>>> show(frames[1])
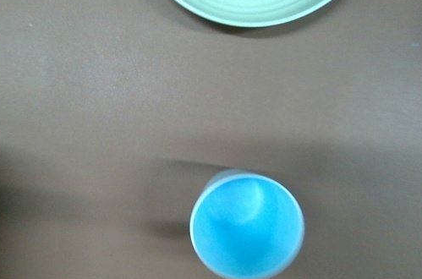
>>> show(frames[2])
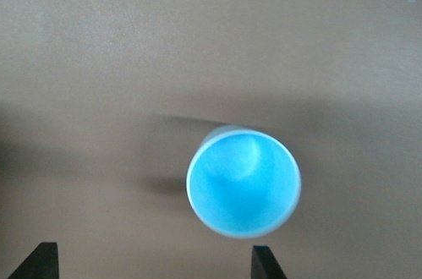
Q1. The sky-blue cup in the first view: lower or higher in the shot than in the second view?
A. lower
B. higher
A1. A. lower

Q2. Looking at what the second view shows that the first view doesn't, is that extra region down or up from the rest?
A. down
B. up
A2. A. down

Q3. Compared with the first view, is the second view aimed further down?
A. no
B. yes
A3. B. yes

